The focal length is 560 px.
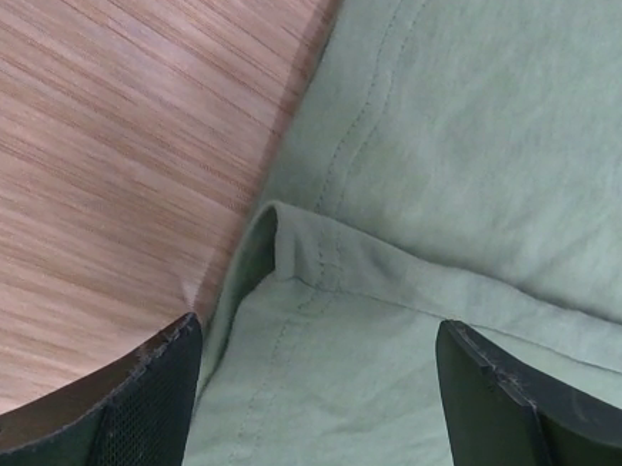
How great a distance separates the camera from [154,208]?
141 mm

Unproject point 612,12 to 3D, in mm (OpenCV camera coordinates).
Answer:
(96, -70, 176)

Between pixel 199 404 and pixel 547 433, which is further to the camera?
pixel 199 404

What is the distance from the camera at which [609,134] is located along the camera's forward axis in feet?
0.633

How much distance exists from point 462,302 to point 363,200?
0.055 meters

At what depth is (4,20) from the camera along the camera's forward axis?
0.117 metres

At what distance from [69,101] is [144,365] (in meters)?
0.061

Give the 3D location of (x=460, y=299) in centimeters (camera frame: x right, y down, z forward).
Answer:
(5.0, 2.3, 18.6)

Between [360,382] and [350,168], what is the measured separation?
0.237 ft

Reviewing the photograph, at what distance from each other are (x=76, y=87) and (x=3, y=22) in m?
0.018

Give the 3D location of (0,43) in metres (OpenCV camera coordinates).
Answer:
(-0.063, -0.039, 0.118)

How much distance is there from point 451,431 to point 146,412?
0.229ft

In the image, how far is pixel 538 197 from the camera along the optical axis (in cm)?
18.9

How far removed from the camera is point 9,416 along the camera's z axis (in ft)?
0.272

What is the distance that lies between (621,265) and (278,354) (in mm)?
145

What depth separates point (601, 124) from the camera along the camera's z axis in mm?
190

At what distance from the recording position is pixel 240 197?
0.488 feet

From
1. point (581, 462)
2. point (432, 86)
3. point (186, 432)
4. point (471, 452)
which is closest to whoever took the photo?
point (581, 462)

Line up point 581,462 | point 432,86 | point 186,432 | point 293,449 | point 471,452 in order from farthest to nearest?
point 293,449
point 432,86
point 186,432
point 471,452
point 581,462

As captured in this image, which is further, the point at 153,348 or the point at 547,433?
the point at 153,348

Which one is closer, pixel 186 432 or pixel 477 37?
pixel 186 432

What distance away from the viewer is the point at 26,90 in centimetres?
12.3

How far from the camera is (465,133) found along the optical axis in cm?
17.0
